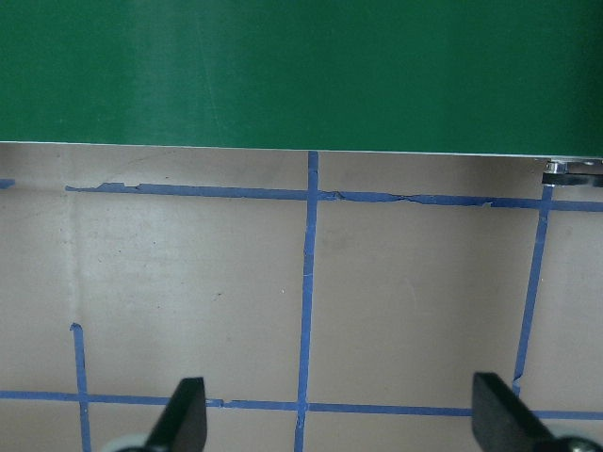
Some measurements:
more distant: the spot at (76, 249) or the spot at (186, 47)	The spot at (76, 249)
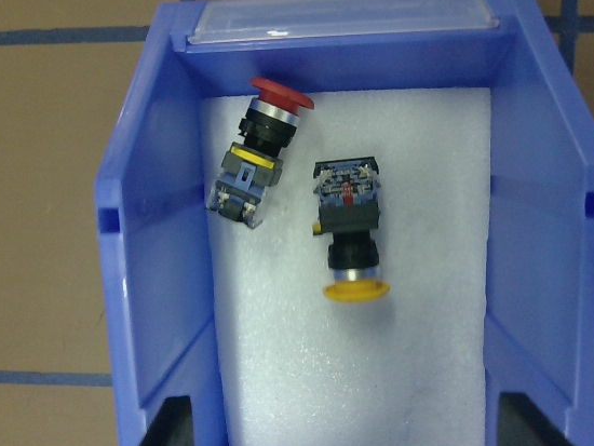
more distant: the spot at (439, 53) or the spot at (14, 13)	The spot at (14, 13)
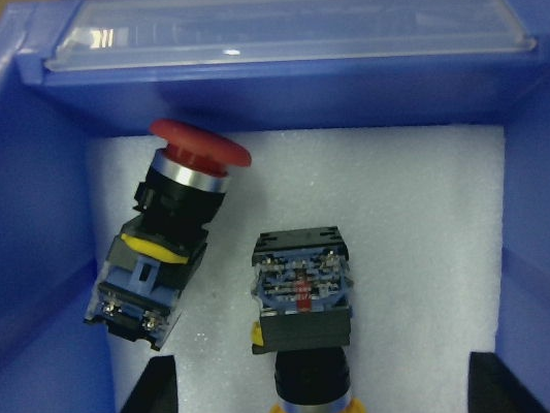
more distant: the spot at (297, 55) or the spot at (243, 172)	The spot at (243, 172)
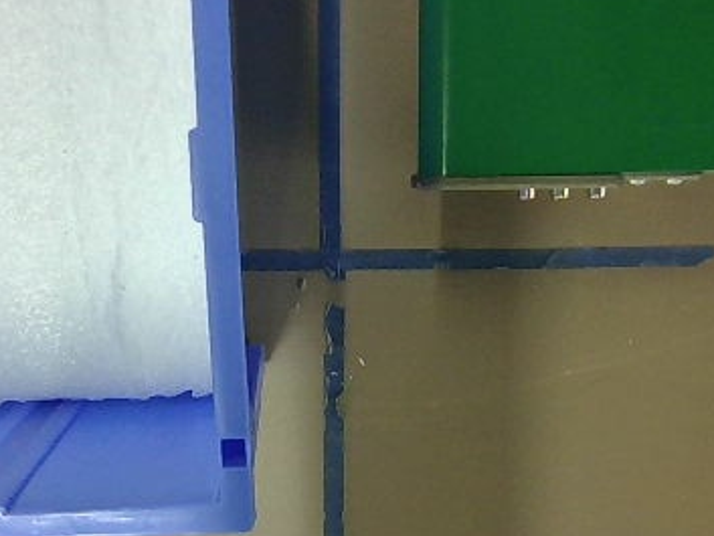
more distant: the spot at (482, 239) or the spot at (593, 13)	The spot at (482, 239)
